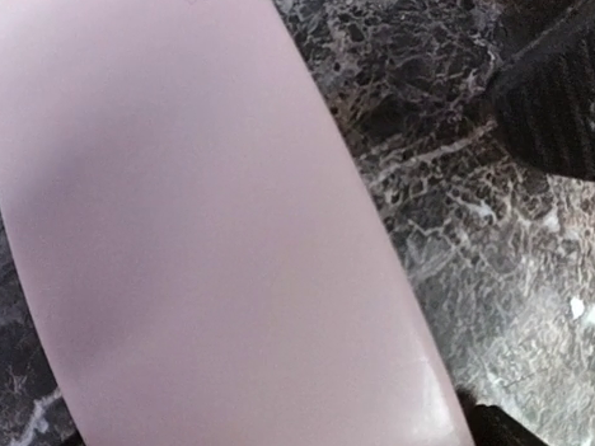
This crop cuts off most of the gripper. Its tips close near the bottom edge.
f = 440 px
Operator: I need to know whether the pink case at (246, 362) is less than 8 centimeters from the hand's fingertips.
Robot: yes
